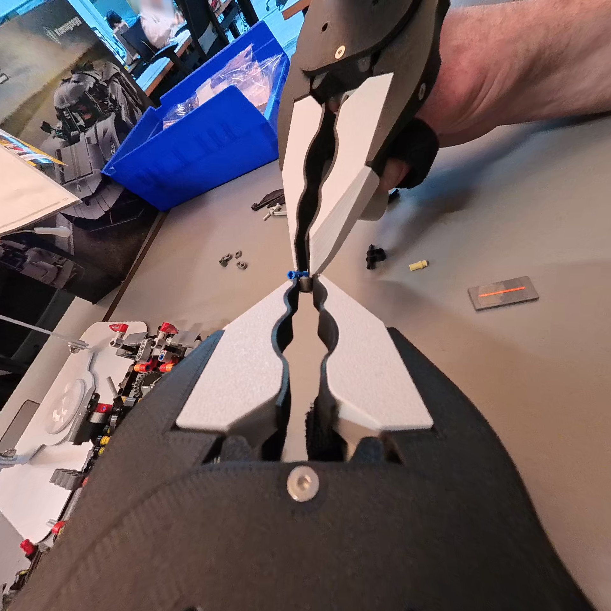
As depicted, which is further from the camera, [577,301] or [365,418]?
[577,301]

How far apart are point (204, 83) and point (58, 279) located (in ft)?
1.35

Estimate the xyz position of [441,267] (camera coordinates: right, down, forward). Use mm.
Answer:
(100, -28, 188)

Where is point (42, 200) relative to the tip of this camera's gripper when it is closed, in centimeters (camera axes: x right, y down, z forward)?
(-24.6, -8.3, 8.8)

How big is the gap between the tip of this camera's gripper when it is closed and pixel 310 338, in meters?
0.07

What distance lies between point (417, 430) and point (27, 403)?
55.2 centimetres

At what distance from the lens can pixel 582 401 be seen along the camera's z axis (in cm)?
12.4

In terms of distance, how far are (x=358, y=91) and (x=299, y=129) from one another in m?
0.04

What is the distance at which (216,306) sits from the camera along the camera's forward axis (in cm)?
28.5

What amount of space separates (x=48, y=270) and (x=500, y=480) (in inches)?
20.76

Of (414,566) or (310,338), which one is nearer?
(414,566)

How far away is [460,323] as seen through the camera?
164 millimetres

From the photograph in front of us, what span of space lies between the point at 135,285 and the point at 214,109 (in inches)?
10.79

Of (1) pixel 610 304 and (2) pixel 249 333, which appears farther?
(1) pixel 610 304

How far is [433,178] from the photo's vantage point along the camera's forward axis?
0.23 metres

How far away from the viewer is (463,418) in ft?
0.21

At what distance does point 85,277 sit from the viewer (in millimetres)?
397

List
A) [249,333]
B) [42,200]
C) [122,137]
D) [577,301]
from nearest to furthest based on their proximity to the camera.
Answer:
[249,333]
[577,301]
[42,200]
[122,137]

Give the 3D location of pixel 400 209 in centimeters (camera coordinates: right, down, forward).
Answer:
(8.6, -8.6, 23.0)

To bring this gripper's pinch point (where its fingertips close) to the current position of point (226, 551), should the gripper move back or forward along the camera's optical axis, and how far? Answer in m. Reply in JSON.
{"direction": "back", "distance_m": 0.111}

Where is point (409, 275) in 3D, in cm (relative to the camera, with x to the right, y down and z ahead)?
(8.0, -2.3, 19.7)

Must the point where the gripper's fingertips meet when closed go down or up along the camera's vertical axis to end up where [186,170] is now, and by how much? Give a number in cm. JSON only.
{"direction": "up", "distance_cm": 19.7}

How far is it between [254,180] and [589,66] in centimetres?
34.0

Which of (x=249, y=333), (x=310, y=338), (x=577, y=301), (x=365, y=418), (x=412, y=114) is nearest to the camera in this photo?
(x=365, y=418)

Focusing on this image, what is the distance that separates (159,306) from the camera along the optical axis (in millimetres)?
338

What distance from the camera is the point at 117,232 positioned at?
16.88 inches

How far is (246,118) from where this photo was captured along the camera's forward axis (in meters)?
0.33
